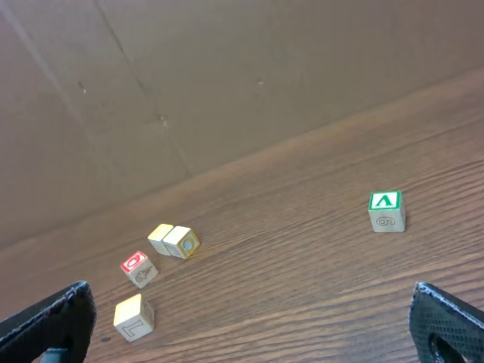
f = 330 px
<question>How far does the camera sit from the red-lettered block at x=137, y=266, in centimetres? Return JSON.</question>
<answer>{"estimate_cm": 41.1}</answer>
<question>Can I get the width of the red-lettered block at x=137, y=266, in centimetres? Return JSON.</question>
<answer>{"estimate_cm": 3.1}</answer>
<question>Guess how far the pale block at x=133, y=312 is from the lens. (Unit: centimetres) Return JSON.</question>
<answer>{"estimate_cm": 34.0}</answer>
